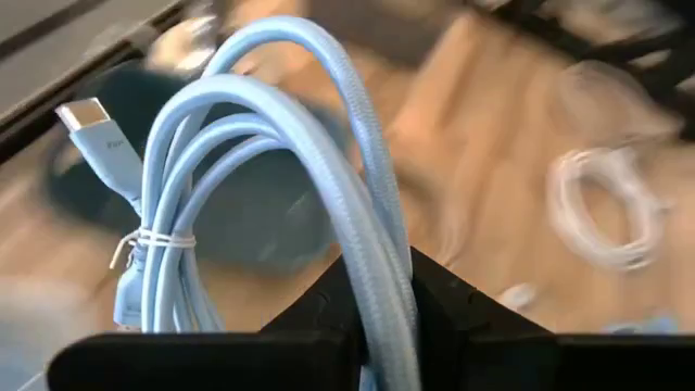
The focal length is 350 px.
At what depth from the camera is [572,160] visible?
0.431 meters

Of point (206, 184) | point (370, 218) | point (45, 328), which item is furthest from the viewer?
point (45, 328)

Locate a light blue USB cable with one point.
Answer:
[327, 185]

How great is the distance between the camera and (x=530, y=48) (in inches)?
22.30

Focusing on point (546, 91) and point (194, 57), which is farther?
point (546, 91)

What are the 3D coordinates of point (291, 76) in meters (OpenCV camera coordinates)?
(-0.071, -0.147, 0.422)

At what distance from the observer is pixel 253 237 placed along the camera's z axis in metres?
0.318

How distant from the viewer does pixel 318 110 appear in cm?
40.8

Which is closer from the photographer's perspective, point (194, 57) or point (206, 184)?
point (206, 184)

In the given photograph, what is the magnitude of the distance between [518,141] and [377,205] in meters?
0.440

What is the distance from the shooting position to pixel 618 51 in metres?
0.553

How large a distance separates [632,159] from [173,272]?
0.586m

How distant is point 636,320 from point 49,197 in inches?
22.91

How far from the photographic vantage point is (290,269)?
1.031ft

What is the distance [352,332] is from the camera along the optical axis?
6.1 cm

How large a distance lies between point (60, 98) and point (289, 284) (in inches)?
11.11

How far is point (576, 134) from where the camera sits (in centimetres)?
49.0

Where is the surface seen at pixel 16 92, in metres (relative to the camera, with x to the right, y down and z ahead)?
(-0.311, -0.099, 0.325)
